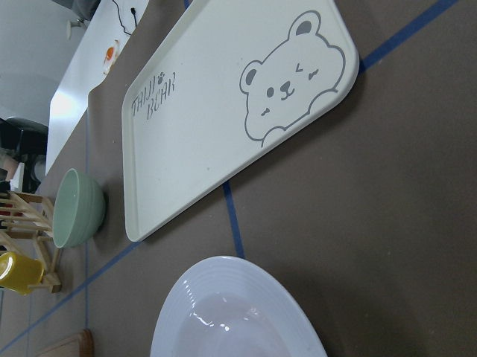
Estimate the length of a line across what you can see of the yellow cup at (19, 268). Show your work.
Physical span ≈ 6.5 cm
Edges: (13, 289), (24, 256)
Apparent span = √((24 − 13)² + (289 − 256)²) = 35 px
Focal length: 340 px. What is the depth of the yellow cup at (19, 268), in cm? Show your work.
Distance = focal length × physical span / apparent span = 340 × 6.5 / 35 = 63.1 cm
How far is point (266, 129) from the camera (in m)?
0.316
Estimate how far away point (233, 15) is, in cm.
39.3
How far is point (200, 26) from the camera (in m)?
0.446
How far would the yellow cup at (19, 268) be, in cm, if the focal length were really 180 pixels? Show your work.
Distance = focal length × physical span / apparent span = 180 × 6.5 / 35 = 33.4 cm
